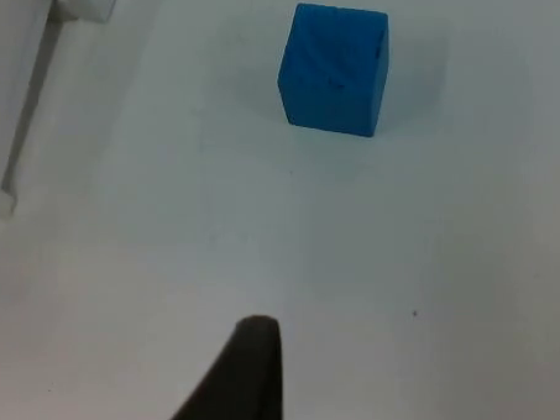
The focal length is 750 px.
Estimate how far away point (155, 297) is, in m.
0.393
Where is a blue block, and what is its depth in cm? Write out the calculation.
Location: (335, 61)
Opposite edges: (324, 128), (343, 9)
Size in the image = sqrt((343 - 324)**2 + (128 - 9)**2) = 121 px
Actual size ~ 6.6 cm
Depth = focal length * actual size / size in the image = 750 * 6.6 / 121 = 40.9 cm
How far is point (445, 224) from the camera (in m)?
0.396
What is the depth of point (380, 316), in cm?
37.9
